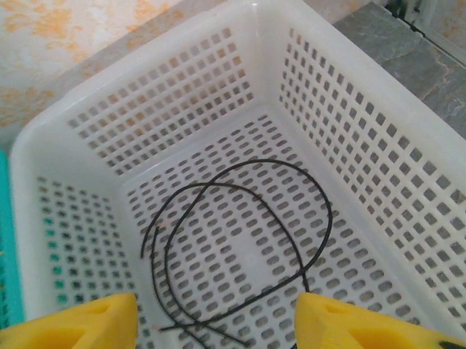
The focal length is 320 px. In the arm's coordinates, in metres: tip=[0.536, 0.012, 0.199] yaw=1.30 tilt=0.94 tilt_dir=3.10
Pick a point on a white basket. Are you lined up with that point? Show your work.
White basket: at (157, 105)
Spot straight below the gripper: (284, 328)
Gap right in the picture ≈ -0.091 m
Gap up in the picture ≈ 0.191 m
Picture right, in the arm's axes = (cos(yaw), sin(yaw)) = (cos(1.30), sin(1.30)) = (0.267, 0.964)
Picture up, in the arm's axes = (-sin(yaw), cos(yaw)) = (-0.964, 0.267)
Move = gap right × picture right + gap up × picture up = -0.091 × (0.267, 0.964) + 0.191 × (-0.964, 0.267) = (-0.208, -0.037) m
Goal = tip + move = (0.536, 0.012) + (-0.208, -0.037) = (0.328, -0.025) m
Length of the move = √((-0.208)² + (-0.037)²) = 0.211 m
Lined up (within 0.02 m)? 0.211 ≥ 0.02, so no
